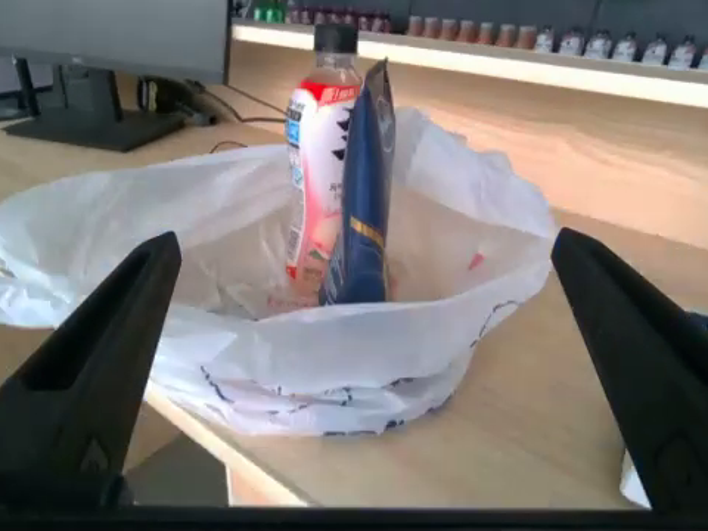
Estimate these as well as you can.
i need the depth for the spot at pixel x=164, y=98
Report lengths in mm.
890 millimeters
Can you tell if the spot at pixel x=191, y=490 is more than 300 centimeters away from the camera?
No
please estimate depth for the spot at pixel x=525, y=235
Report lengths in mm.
328 millimeters
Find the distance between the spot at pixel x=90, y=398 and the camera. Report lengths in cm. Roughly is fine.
7 centimeters
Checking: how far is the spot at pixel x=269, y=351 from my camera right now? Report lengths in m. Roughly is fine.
0.24 meters
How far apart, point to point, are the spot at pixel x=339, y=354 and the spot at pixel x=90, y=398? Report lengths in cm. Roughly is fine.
18 centimeters
